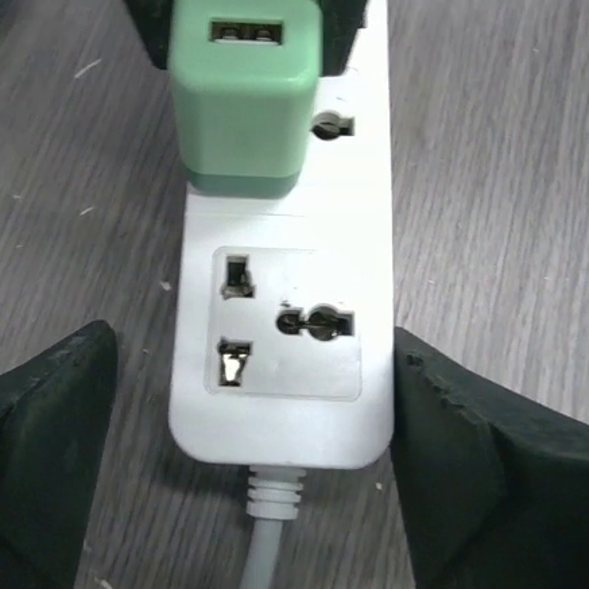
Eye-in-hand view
1. With pixel rows counted downward from the top edge, which has the smaller row number, the white power strip or the green plug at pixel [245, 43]?
the green plug
2. Suppose you tipped the photo onto its side so its top edge faced right. Which of the white power strip or the green plug would sit nearer the right edge?
the green plug
